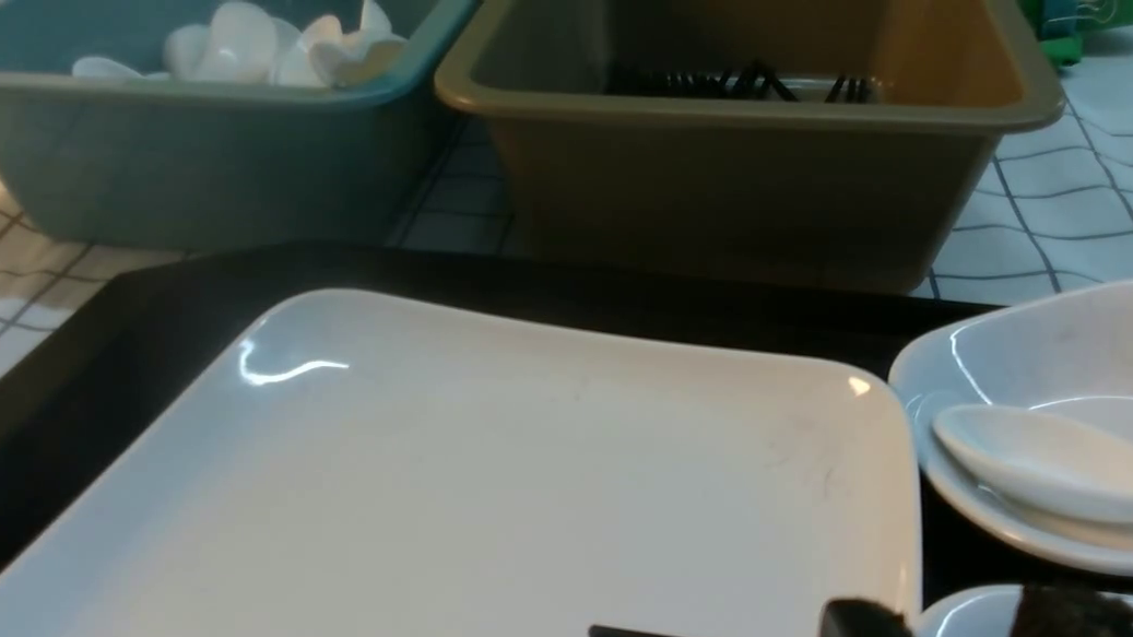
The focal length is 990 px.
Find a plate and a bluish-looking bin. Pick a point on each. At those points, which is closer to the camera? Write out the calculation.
Plate: at (433, 484), depth ≈ 33.4 cm
Bluish-looking bin: at (166, 165), depth ≈ 41.4 cm
Compare the depths: 33.4 < 41.4
Closer to the camera: plate
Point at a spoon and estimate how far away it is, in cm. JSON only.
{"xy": [1060, 466], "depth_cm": 31.6}
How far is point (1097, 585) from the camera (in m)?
0.296
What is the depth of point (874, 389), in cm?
33.7
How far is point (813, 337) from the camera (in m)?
0.393
